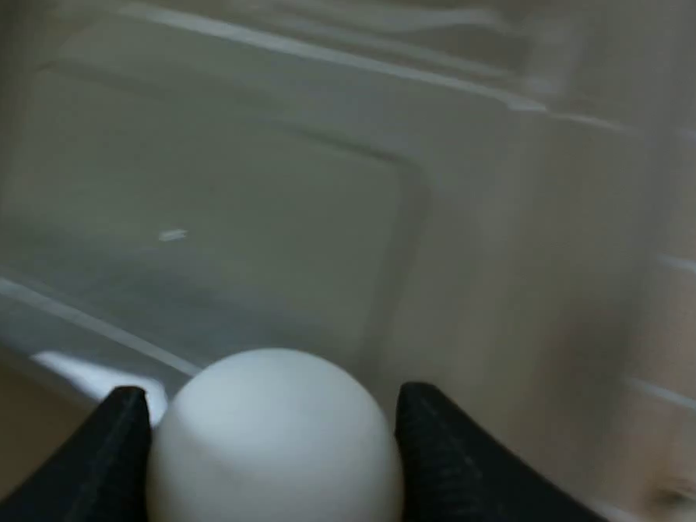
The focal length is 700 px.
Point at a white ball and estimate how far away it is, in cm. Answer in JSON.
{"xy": [273, 449], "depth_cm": 10.0}
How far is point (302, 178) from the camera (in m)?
0.259
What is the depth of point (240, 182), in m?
0.268
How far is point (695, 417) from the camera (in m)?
0.210
